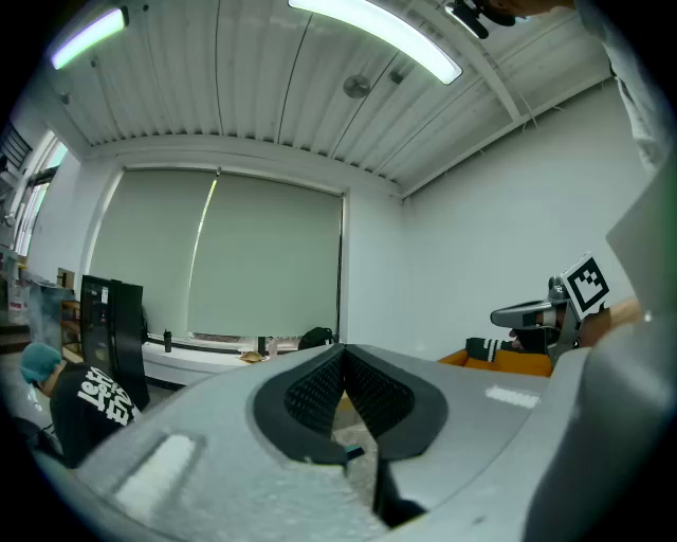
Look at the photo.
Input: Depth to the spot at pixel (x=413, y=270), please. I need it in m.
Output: 2.241 metres.
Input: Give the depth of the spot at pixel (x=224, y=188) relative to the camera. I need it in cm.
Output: About 159.3 centimetres.
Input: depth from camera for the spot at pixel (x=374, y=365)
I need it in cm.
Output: Roughly 7.7 centimetres.
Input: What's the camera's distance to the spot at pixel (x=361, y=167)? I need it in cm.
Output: About 210.4 centimetres from the camera.
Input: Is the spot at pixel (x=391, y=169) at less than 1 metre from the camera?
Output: nope
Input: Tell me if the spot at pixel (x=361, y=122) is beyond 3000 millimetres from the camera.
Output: nope
